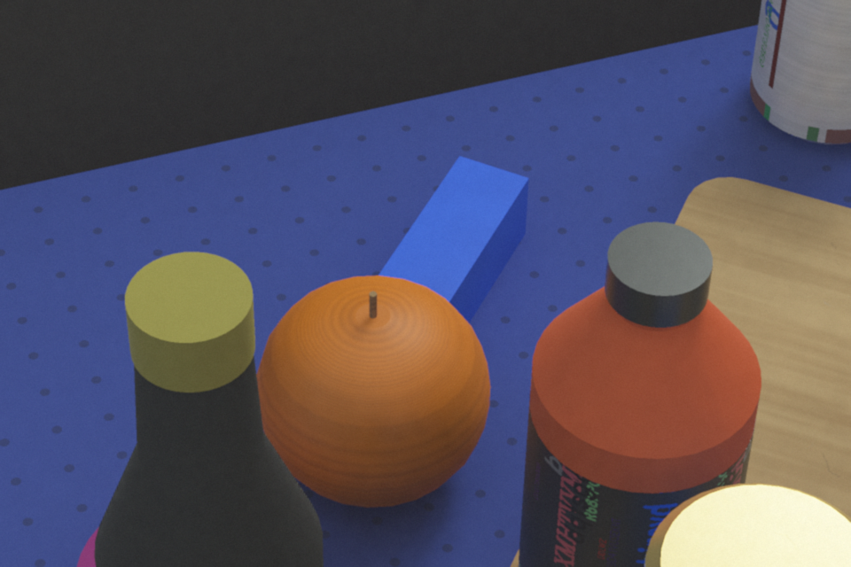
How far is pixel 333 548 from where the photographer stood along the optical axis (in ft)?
2.598

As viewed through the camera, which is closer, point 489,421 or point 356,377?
point 356,377

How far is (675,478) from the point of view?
0.686 metres

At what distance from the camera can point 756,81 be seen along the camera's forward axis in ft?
3.085

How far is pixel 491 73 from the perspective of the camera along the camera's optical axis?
1.141 m

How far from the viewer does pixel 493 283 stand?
2.889ft

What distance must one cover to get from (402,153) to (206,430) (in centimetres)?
38.1

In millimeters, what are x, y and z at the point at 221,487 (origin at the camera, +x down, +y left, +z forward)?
(50, 50, 578)

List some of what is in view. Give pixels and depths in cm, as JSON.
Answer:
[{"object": "bottle", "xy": [634, 405], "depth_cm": 67.7}]

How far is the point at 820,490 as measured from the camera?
2.667 feet

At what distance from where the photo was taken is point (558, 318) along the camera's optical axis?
2.339 ft

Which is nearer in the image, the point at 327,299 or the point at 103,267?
the point at 327,299

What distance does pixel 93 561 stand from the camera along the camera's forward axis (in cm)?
76.3

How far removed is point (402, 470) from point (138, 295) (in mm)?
229

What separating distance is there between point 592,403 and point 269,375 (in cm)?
13.7

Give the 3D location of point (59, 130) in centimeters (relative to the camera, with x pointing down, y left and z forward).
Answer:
(-7.0, 16.7, 107.5)

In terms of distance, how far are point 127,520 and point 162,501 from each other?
0.054 feet

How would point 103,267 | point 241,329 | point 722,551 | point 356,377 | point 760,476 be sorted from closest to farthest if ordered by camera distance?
point 241,329, point 722,551, point 356,377, point 760,476, point 103,267
